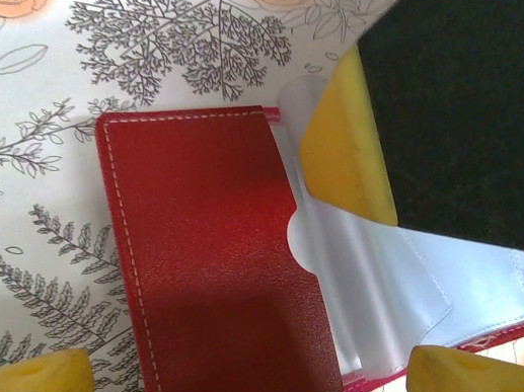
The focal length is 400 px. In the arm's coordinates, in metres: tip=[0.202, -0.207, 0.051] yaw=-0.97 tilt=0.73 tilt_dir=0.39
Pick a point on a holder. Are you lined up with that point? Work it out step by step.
Holder: at (211, 281)
Spot straight below the gripper: (236, 356)
Error right in the picture ≈ -0.007 m
Error up in the picture ≈ 0.023 m
Picture right, in the arm's axes = (cos(yaw), sin(yaw)) = (cos(-0.97), sin(-0.97)) = (0.565, -0.825)
Picture up, in the arm's axes = (-sin(yaw), cos(yaw)) = (0.825, 0.565)
Move = error right × picture right + error up × picture up = -0.007 × (0.565, -0.825) + 0.023 × (0.825, 0.565) = (0.015, 0.019) m
Goal = tip + move = (0.202, -0.207) + (0.015, 0.019) = (0.217, -0.188) m
Distance to move = √(0.015² + 0.019²) = 0.024 m
Lined up (within 0.02 m)? 0.024 ≥ 0.02, so no
